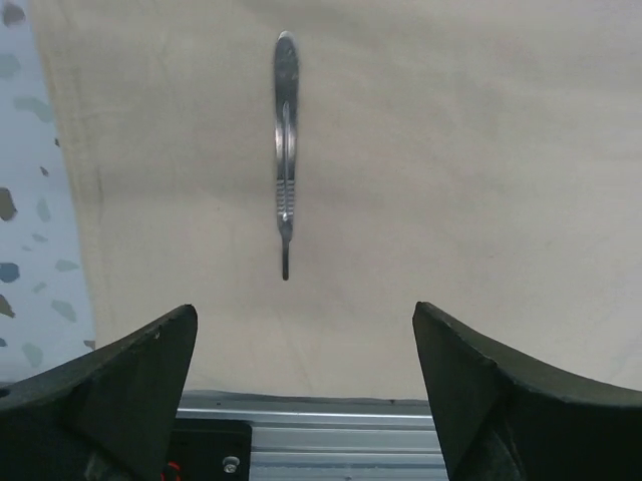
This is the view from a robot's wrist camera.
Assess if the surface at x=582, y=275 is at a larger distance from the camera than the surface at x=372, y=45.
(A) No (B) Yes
B
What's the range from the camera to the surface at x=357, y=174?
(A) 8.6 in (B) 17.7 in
A
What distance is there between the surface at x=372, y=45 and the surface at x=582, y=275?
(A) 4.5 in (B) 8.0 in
B
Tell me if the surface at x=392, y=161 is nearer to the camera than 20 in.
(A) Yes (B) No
A
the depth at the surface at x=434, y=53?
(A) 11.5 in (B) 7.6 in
B
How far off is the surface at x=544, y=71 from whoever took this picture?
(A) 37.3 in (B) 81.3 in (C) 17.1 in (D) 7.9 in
D
